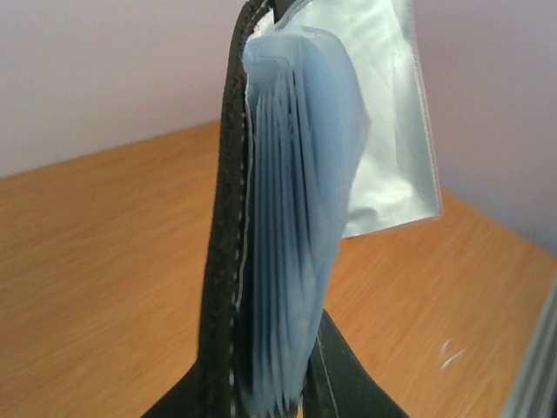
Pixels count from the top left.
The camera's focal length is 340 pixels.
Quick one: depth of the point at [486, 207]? The point at [486, 207] sits about 0.740 metres away.
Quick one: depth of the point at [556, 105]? The point at [556, 105] sits about 0.600 metres away.
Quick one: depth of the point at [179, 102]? The point at [179, 102] sits about 0.678 metres away.
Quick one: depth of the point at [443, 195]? The point at [443, 195] sits about 0.730 metres away.
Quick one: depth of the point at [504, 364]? The point at [504, 364] sits about 0.454 metres away.
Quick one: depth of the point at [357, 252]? The point at [357, 252] sits about 0.553 metres away.
